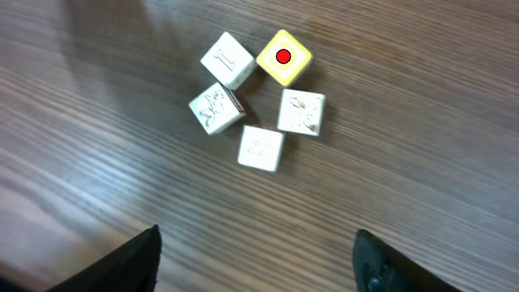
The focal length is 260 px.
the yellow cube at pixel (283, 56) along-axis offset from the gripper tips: 5.0 inches
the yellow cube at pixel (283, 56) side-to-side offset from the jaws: 0.7 inches to the right
